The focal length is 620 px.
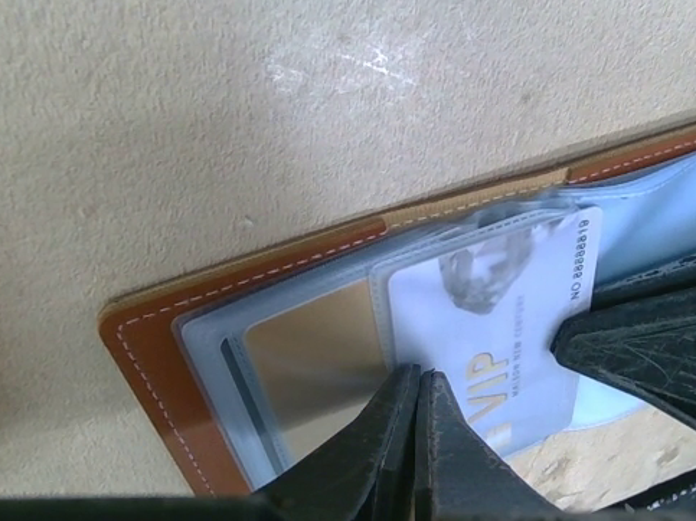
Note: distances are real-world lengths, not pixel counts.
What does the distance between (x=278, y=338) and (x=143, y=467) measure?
0.05 m

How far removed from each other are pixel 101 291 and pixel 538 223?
89mm

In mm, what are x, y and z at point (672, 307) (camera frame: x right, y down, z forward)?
(80, 11, 142)

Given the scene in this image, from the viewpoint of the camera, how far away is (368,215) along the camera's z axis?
130 mm

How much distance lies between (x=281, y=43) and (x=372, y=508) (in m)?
0.07

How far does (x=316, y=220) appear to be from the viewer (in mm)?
127

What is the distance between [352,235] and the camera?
0.13 metres

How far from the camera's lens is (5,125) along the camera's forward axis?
10.1 centimetres

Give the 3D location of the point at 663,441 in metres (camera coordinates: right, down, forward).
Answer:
(0.136, 0.079, 0.247)

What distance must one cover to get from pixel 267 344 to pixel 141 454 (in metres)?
0.04

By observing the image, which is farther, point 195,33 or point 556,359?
point 556,359

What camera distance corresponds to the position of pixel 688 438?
0.838ft

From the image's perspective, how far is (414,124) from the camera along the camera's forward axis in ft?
0.40

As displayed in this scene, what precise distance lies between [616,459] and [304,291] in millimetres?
182

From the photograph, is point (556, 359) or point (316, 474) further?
point (556, 359)

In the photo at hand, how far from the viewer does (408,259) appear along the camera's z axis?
0.13 meters

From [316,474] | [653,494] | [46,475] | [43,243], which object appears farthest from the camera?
[653,494]

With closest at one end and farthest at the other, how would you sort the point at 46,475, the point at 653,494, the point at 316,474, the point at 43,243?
the point at 316,474 → the point at 43,243 → the point at 46,475 → the point at 653,494

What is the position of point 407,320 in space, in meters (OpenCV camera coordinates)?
(0.014, 0.014, 0.141)

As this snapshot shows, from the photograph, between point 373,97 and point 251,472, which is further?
point 251,472

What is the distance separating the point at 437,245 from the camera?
0.434 ft

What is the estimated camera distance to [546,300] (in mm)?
151
